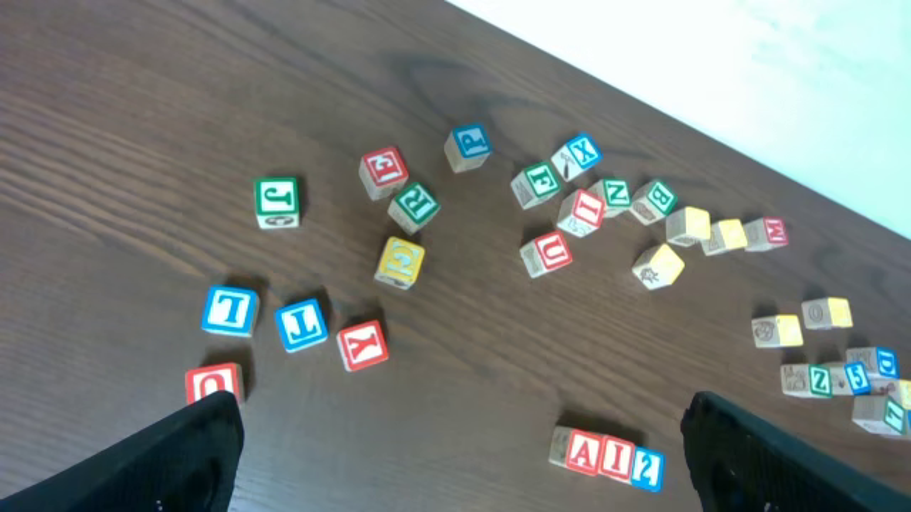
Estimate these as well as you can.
How broad is the red-lettered block at <362, 342>, in m? Answer in JSON. Answer: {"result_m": 0.031}
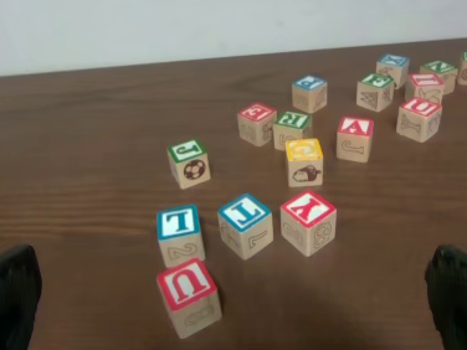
How broad is the cube at <190, 294>, in m? Answer in JSON. Answer: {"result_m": 0.032}
